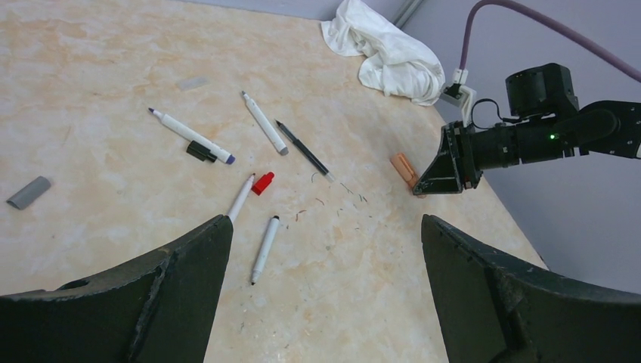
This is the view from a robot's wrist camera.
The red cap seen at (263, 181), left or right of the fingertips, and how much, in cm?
7.6 centimeters to the left

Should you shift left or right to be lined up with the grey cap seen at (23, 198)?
left

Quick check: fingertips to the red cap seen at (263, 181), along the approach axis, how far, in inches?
6.8 inches

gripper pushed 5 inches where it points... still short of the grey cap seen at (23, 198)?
no

